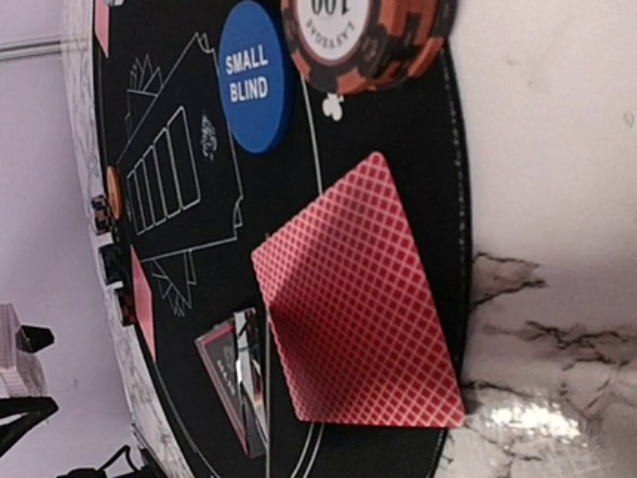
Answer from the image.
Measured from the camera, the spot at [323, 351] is 150 mm away.
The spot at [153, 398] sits 503 mm from the camera.
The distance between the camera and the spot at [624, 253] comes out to 68 mm.
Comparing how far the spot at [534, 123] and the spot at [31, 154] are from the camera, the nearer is the spot at [534, 123].
